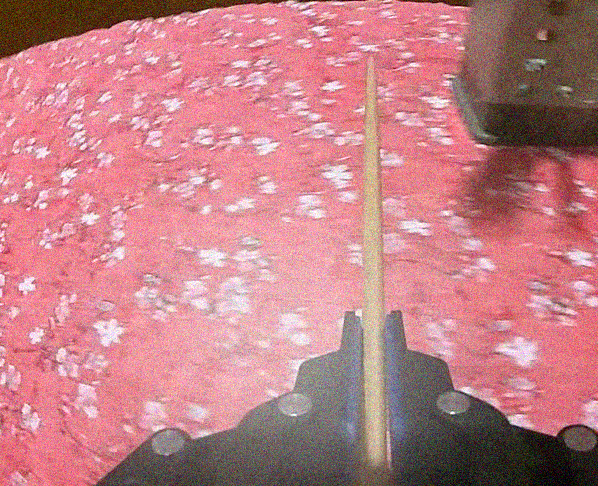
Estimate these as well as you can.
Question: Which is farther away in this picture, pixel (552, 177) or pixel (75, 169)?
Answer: Pixel (75, 169)

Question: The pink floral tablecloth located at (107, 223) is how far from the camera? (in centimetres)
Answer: ~17.0 cm

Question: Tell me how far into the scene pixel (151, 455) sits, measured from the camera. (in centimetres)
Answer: ~6.9 cm

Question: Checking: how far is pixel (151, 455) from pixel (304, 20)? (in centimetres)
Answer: ~26.9 cm

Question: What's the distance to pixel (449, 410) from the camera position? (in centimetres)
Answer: ~7.5 cm

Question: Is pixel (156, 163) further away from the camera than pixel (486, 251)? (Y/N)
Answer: Y

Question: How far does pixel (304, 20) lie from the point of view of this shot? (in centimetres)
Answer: ~25.4 cm

